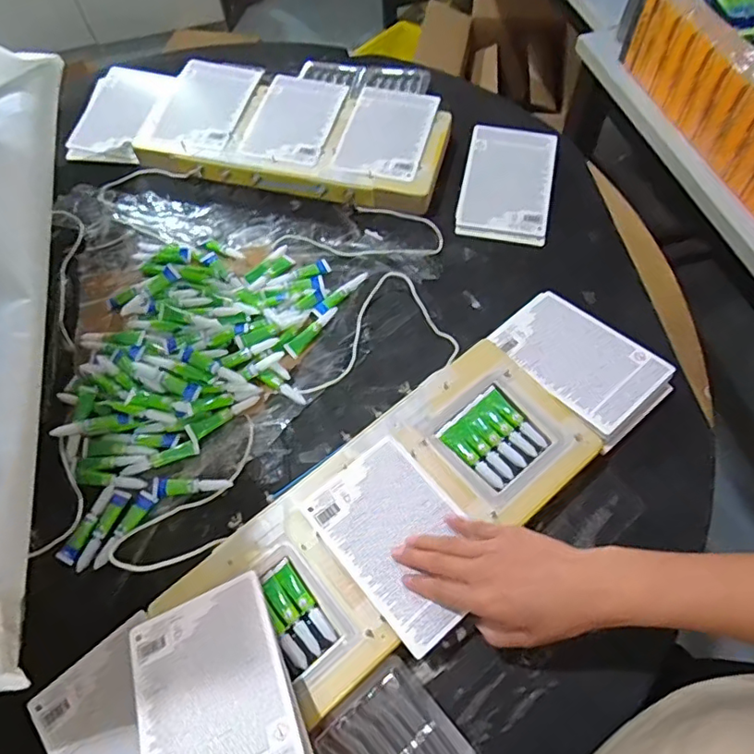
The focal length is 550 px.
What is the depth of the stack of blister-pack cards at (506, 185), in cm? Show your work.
Opposite edges: (514, 129), (498, 241)
Physical size ≈ 15.3 cm
Size in the image = √((514 − 498)² + (241 − 129)²) = 113 px
Depth = focal length × physical size / size in the image = 550 × 15.3 / 113 = 74.5 cm
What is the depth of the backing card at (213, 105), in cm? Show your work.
Opposite edges: (224, 63), (179, 150)
Physical size ≈ 14.3 cm
Size in the image = √((224 − 179)² + (150 − 63)²) = 98 px
Depth = focal length × physical size / size in the image = 550 × 14.3 / 98 = 80.3 cm
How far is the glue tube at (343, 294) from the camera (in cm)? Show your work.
Opposite edges: (316, 317), (365, 272)
Physical size ≈ 8.2 cm
Size in the image = √((365 − 316)² + (317 − 272)²) = 67 px
Depth = focal length × physical size / size in the image = 550 × 8.2 / 67 = 67.3 cm
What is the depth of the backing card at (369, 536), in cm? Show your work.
Opposite edges: (339, 472), (458, 623)
Physical size ≈ 17.7 cm
Size in the image = √((458 − 339)² + (623 − 472)²) = 192 px
Depth = focal length × physical size / size in the image = 550 × 17.7 / 192 = 50.7 cm
